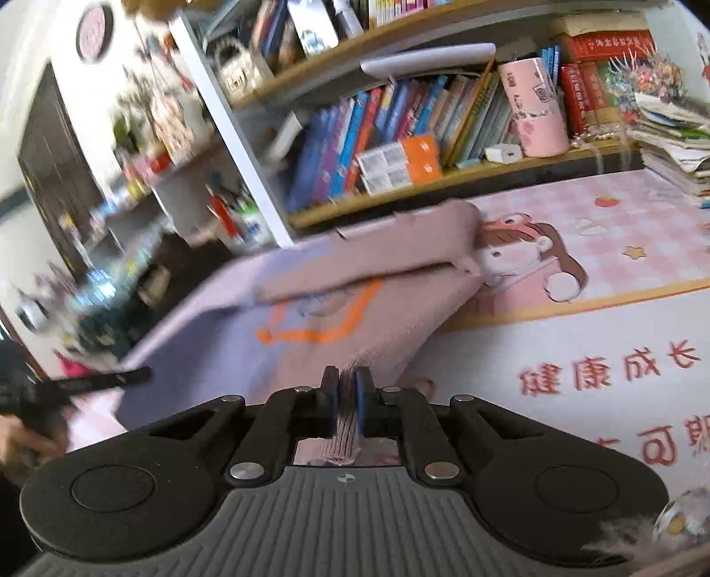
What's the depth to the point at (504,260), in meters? Depth: 0.317 meters.
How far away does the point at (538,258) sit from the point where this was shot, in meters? 0.290 meters.
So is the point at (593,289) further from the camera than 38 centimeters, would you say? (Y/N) N
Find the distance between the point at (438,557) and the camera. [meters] Close to 0.035 meters.
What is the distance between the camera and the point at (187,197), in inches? Maybe 37.5 inches.
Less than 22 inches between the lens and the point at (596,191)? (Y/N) Y
